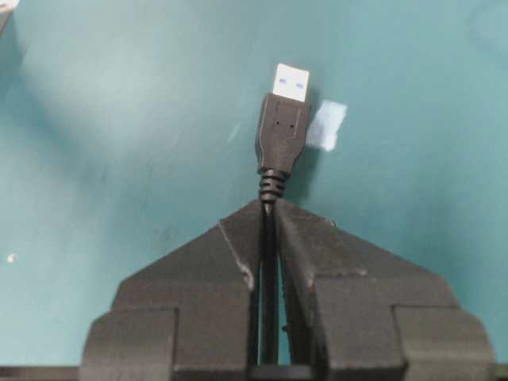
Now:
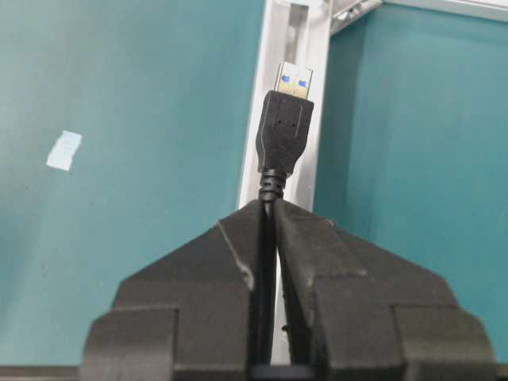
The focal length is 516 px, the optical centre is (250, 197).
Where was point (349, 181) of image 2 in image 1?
out of view
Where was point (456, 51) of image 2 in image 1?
out of view
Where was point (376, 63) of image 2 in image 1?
out of view
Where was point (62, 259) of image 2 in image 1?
hidden
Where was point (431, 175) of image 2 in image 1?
out of view
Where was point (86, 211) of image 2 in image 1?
[345, 183]
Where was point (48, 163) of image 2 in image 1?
hidden
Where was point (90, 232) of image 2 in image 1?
[353, 210]
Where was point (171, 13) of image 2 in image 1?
out of view
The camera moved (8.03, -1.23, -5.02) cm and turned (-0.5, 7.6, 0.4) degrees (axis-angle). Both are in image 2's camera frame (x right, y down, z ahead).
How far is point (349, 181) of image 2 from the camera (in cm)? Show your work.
Same point in image 1: out of view, so can't triangulate
Estimated depth ≈ 23.8 cm
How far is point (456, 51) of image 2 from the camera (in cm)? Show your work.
Same point in image 1: out of view, so can't triangulate
Estimated depth ≈ 25.9 cm
